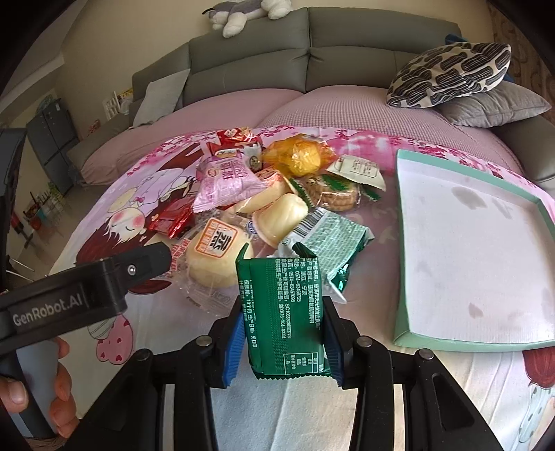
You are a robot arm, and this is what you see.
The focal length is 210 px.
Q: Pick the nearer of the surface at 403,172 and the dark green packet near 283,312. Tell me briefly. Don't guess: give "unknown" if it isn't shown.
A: Looks like the dark green packet near 283,312.
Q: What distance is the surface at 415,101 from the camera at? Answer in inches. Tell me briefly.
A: About 13.8 inches from the camera.
